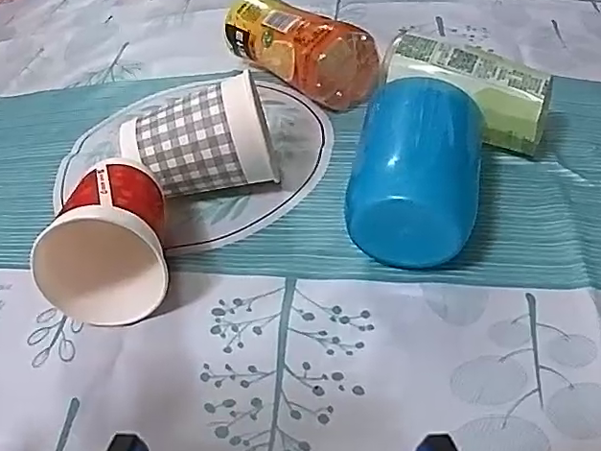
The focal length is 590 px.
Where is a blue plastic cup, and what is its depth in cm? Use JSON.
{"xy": [414, 184], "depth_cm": 27.6}
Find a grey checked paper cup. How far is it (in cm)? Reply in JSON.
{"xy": [201, 141], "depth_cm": 32.8}
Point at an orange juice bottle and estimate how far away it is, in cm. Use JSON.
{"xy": [329, 59], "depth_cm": 38.0}
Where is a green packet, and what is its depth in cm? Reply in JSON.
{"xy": [510, 93], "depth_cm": 32.2}
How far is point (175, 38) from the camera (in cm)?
54.5
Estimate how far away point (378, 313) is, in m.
0.30
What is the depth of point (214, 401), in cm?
27.6
